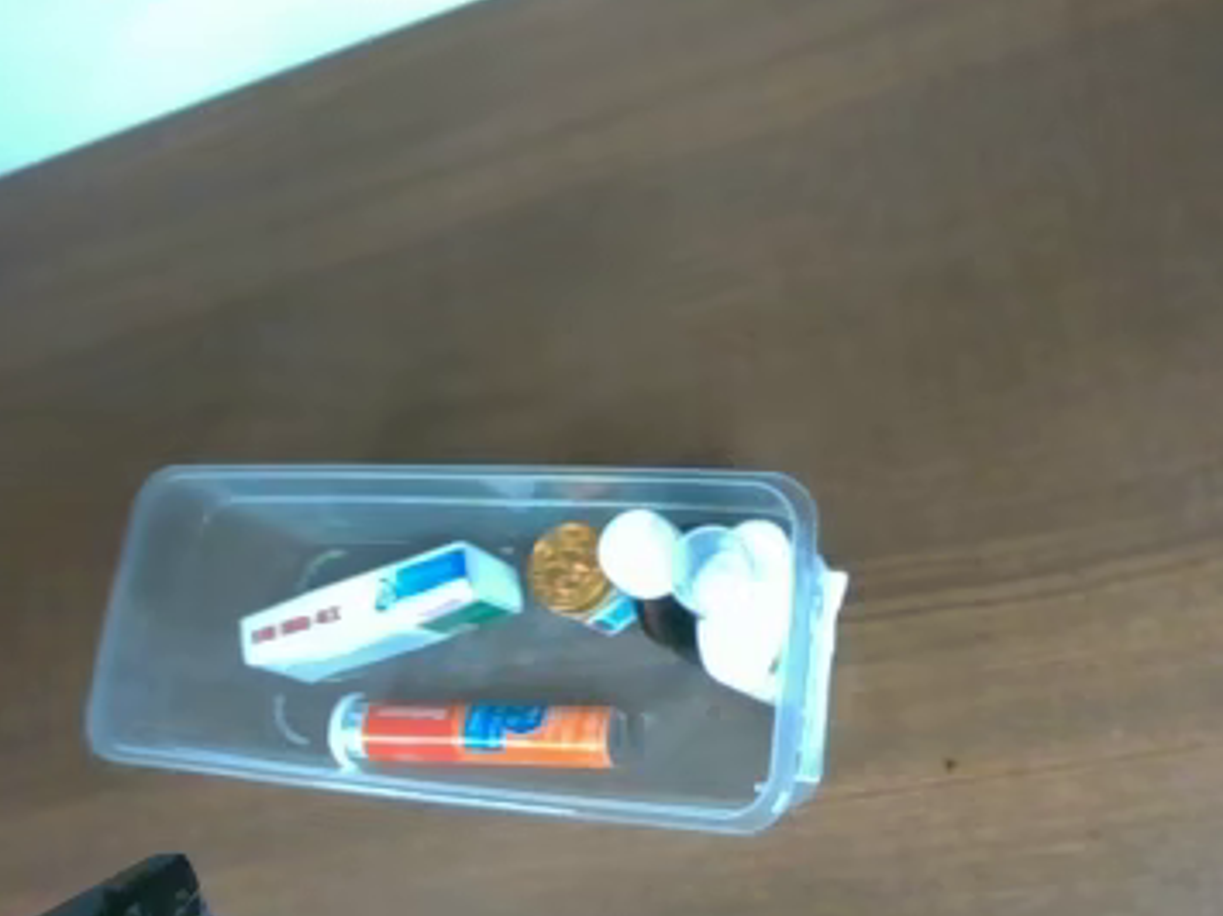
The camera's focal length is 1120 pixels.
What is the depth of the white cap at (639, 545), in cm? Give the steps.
Physical size: about 3.3 cm
Endpoints: (639, 511), (639, 597)
Apparent size = 597 - 511 = 86 px
Depth = focal length * physical size / apparent size = 1120 * 3.3 / 86 = 43.0 cm
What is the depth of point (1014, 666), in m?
0.47
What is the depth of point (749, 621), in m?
0.40
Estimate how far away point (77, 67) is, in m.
0.68
